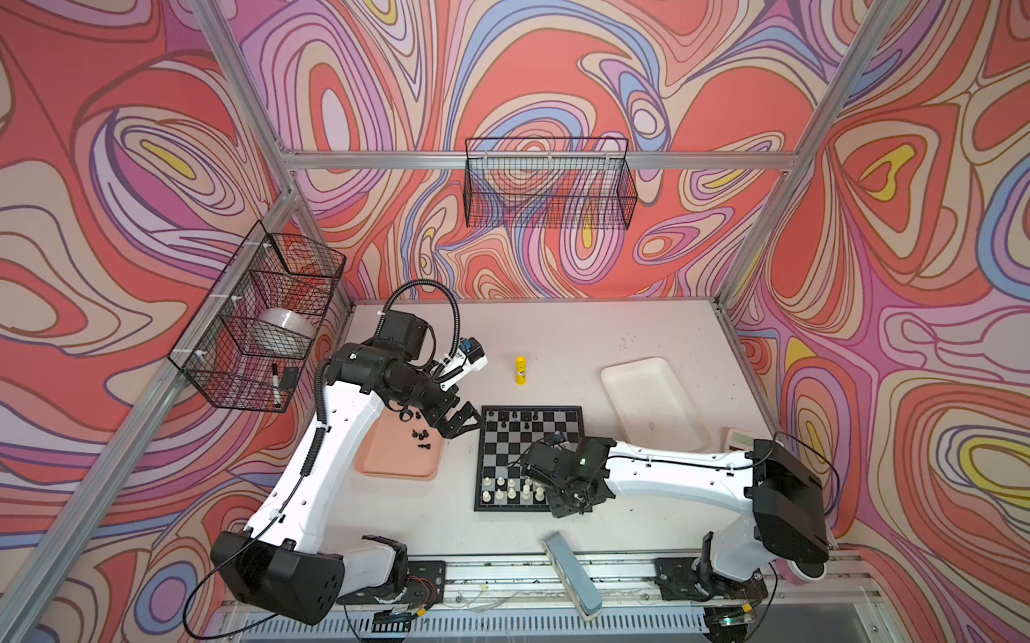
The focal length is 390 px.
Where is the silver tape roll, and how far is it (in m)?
(288, 320), 0.748 m
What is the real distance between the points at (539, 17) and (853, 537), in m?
1.207
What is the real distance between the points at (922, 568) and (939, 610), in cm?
5.9
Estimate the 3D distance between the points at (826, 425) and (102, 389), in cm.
128.5
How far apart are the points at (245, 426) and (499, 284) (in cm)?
74.9
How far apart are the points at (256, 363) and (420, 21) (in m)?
0.726
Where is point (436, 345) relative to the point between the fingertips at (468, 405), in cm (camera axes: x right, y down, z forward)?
-3.7, -11.3, -10.1
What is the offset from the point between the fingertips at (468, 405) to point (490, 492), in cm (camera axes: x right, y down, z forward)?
3.2, 20.1, 10.5
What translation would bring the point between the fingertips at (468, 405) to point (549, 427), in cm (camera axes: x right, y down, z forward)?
16.7, 9.1, 22.4
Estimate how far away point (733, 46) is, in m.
0.782
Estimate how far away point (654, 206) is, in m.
1.046
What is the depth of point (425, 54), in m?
0.787
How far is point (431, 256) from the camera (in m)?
1.151
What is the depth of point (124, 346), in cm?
55.7
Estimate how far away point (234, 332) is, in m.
0.718
